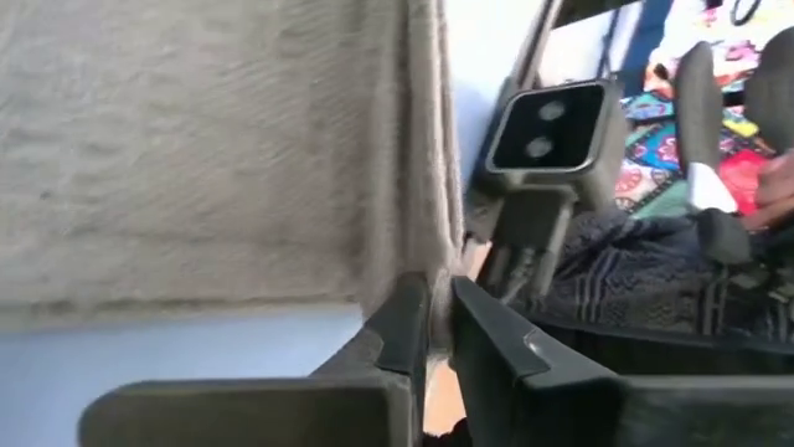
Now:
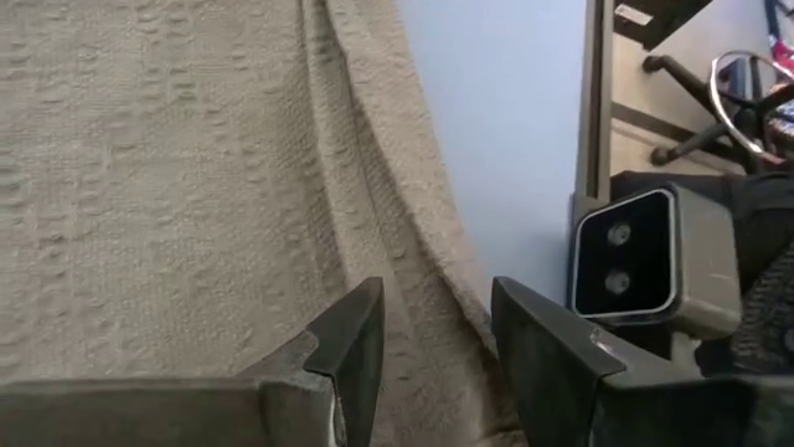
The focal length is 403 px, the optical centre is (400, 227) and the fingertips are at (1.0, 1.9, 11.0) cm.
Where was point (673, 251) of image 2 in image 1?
[598, 130]
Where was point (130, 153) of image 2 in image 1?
out of view
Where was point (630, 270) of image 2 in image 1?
[553, 140]
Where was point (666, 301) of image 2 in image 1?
[580, 165]
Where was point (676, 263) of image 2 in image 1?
[597, 140]
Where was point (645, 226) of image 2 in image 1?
[577, 109]
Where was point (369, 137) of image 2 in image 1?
out of view
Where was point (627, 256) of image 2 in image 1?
[553, 130]
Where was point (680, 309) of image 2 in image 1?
[591, 172]
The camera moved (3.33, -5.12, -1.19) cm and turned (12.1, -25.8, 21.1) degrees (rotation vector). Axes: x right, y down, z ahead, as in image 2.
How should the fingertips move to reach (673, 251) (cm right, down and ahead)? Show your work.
In image 1: (598, 130)
Lens distortion: small
With the camera's turn undone = (598, 130) rotated by (-12.1, 25.8, -21.1) degrees = (824, 71)
Parallax in y = 71 - 251 = -180 px
Pixels from centre = 71 - 227 = -156 px
Depth = (focal length * move down - pixels from centre * move ahead) / parallax = (403 * (-5.12) - (-156) * (-1.19)) / (-180) = (-2063.36 - 185.64) / (-180) = -2249 / (-180) = 12.5 cm
Right of the camera = (x - centre x) * depth / focal length = (673 - 400) * 12.5 / 403 = 8.5 cm
Down from the camera = (y - centre y) * depth / focal length = (251 - 227) * 12.5 / 403 = 0.7 cm
From the fingertips = (right, down, depth) - fingertips = (8.5, 0.7, 12.5) - (1.0, 1.9, 11.0) = (7.5, -1.2, 1.5) cm
Between the fingers? no
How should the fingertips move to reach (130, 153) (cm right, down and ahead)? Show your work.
In image 1: out of view, so can't triangulate
Estimated depth ≈ 12.9 cm
Right of the camera = (x - centre x) * depth / focal length = (130 - 400) * 12.9 / 403 = -8.6 cm
Down from the camera = (y - centre y) * depth / focal length = (153 - 227) * 12.9 / 403 = -2.4 cm
From the fingertips = (right, down, depth) - fingertips = (-8.6, -2.4, 12.9) - (1.0, 1.9, 11.0) = (-9.6, -4.3, 1.9) cm
Between the fingers? no
